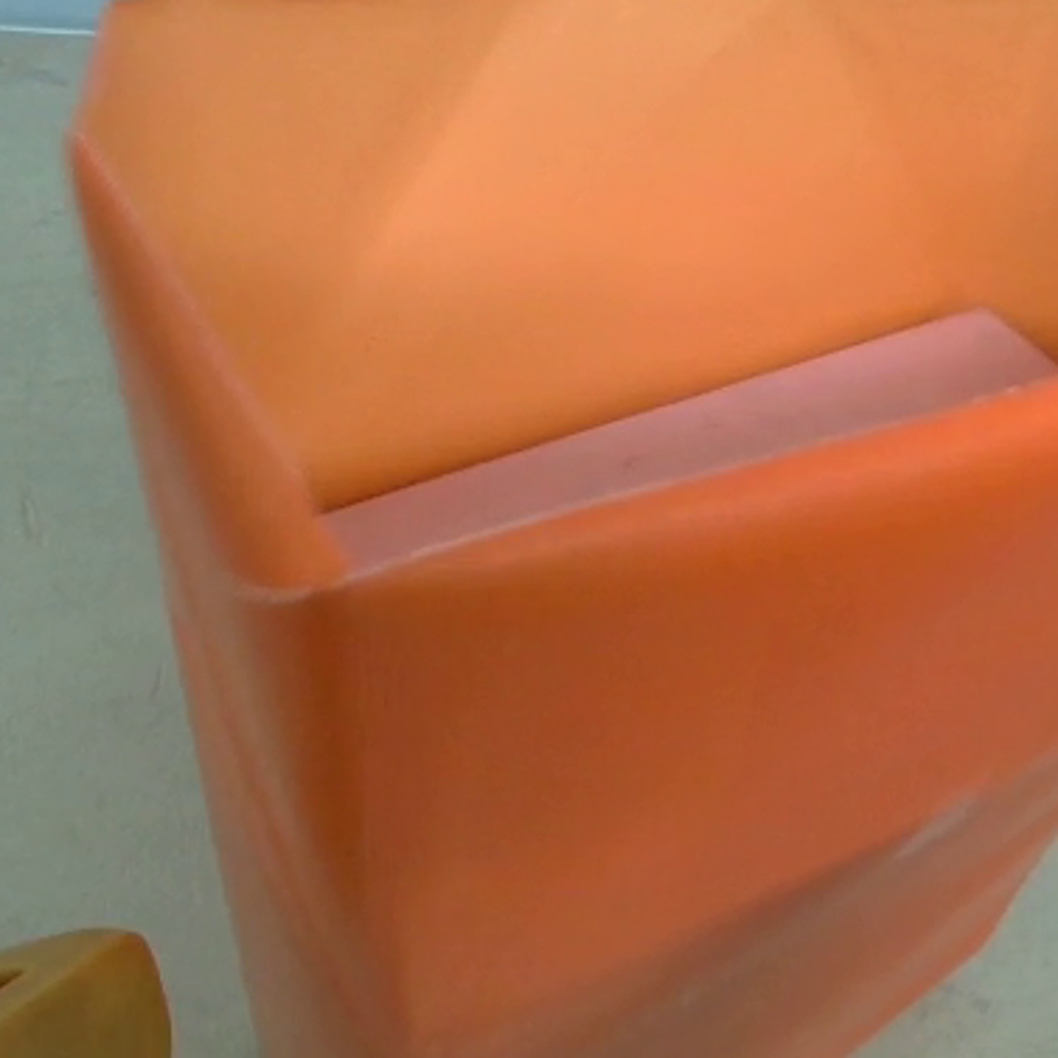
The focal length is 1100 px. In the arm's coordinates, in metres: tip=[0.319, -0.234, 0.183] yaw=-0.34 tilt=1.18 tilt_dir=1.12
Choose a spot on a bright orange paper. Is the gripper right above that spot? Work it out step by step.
Bright orange paper: pixel (615, 801)
Going straight down, the gripper lands at: (634, 1051)
Offset right in the image ≈ -0.012 m
Offset up in the image ≈ 0.003 m
Image right, in the arm's axes = (cos(yaw), sin(yaw)) = (cos(-0.34), sin(-0.34)) = (0.943, -0.333)
Image up, in the arm's axes = (-sin(yaw), cos(yaw)) = (0.333, 0.943)
Move = offset right × image right + offset up × image up = -0.012 × (0.943, -0.333) + 0.003 × (0.333, 0.943) = (-0.010, 0.007) m
Goal = tip + move = (0.319, -0.234) + (-0.010, 0.007) = (0.309, -0.227) m
Distance to move = √((-0.010)² + 0.007²) = 0.012 m
Lined up (within 0.02 m)? 0.012 < 0.02, so yes
